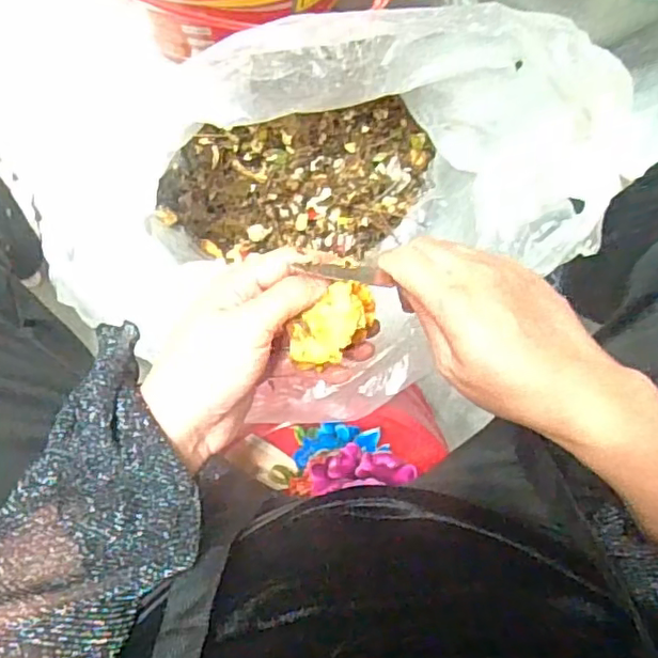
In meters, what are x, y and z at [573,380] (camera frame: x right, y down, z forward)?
(0.120, 0.025, 0.307)

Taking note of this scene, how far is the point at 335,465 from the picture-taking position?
0.511 m

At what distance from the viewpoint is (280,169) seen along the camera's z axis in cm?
62.5

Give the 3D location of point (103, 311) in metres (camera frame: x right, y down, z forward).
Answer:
(-0.276, -0.022, 0.766)

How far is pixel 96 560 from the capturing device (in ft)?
0.915

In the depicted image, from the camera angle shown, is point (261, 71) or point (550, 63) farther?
point (261, 71)

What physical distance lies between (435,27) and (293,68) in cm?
11.0

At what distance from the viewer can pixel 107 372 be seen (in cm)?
30.5

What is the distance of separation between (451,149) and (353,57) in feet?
0.432

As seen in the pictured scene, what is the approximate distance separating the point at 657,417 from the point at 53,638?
0.295m

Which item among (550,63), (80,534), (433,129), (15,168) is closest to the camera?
(80,534)

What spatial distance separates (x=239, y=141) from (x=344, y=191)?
11.9 cm

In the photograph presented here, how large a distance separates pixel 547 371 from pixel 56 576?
24.6 cm

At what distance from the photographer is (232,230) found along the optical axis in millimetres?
676

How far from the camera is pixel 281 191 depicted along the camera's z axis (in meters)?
0.638

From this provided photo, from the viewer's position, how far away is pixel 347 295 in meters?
0.322

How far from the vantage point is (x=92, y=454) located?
0.942ft

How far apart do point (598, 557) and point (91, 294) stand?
63.3 centimetres

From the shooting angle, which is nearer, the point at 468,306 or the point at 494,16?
the point at 468,306

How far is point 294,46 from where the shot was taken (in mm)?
472

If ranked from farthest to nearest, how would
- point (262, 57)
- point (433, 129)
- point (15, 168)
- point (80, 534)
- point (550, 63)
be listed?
point (15, 168), point (433, 129), point (262, 57), point (550, 63), point (80, 534)

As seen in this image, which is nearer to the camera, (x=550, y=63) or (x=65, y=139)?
(x=550, y=63)

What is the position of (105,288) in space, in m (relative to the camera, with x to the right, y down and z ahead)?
(-0.274, -0.049, 0.767)
